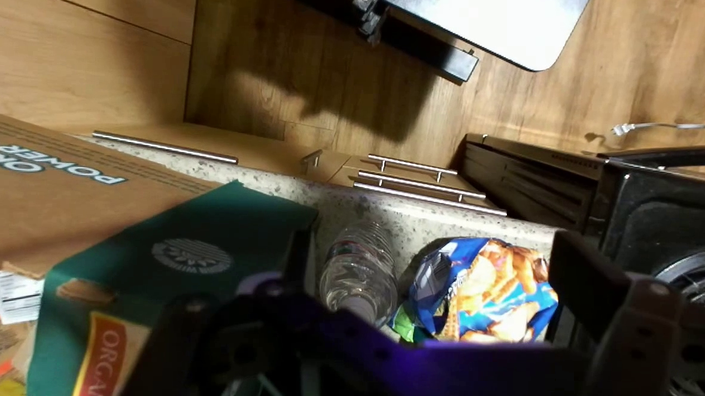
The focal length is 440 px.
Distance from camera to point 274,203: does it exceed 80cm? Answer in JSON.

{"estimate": false}

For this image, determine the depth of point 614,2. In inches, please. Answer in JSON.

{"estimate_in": 48.9}

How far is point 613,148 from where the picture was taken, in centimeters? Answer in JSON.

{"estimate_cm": 130.3}

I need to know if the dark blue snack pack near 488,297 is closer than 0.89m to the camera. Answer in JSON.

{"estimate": true}

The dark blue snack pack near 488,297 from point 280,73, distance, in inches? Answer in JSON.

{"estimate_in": 41.7}

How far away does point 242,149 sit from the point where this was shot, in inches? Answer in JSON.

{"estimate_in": 32.6}

